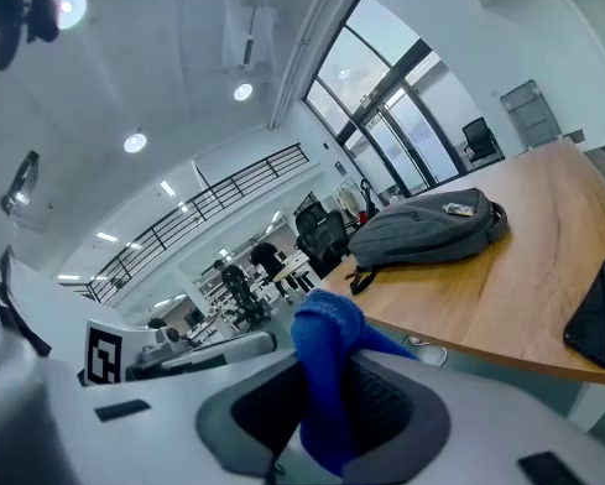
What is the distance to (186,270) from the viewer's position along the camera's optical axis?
496.0cm

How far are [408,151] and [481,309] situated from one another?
474.8 cm

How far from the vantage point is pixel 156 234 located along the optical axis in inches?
179.64

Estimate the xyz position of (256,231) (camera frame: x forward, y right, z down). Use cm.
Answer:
(582.3, -143.2, -33.5)

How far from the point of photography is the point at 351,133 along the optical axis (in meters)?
4.750

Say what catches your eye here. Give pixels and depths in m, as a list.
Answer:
- backpack (424, 228): 0.383 m
- cloth (326, 368): 0.086 m

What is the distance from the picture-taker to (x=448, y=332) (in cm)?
22.2

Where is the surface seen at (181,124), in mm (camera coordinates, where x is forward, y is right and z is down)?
(4367, -3411, -3298)

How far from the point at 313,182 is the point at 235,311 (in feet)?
16.135

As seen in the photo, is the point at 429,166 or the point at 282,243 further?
the point at 282,243

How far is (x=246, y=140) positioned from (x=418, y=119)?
489.1 centimetres

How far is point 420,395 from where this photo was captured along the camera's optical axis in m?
0.049

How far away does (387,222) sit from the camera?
502 mm

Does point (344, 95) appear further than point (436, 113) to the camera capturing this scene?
Yes

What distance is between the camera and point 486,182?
1.779 ft

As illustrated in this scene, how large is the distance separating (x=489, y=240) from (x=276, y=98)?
6411 millimetres

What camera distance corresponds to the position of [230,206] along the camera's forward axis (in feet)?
16.574

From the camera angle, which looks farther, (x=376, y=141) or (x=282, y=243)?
(x=282, y=243)
